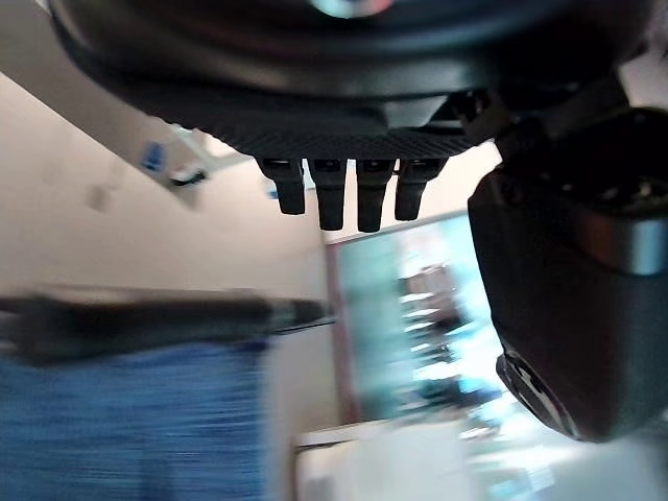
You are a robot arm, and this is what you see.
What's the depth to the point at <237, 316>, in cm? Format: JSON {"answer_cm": 22}
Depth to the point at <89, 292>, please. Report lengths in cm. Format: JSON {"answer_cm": 16}
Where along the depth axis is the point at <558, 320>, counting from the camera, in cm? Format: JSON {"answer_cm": 6}
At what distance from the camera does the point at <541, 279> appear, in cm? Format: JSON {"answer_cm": 6}
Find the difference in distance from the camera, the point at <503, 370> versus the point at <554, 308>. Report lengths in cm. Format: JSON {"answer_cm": 3}
